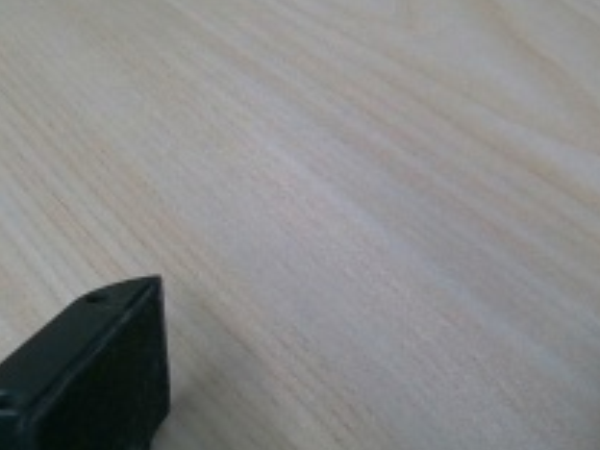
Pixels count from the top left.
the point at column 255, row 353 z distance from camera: 107 mm.
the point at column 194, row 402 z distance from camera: 103 mm.
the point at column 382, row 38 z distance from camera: 145 mm.
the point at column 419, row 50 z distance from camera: 142 mm.
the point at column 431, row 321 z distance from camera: 107 mm.
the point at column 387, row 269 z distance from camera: 113 mm.
